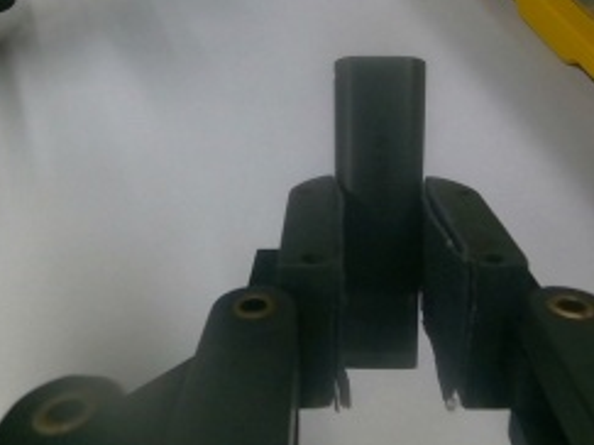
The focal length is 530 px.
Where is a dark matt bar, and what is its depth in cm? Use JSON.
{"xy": [380, 84], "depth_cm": 9.1}
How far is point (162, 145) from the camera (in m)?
0.300
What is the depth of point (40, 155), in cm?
30.4
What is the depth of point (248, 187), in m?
0.280
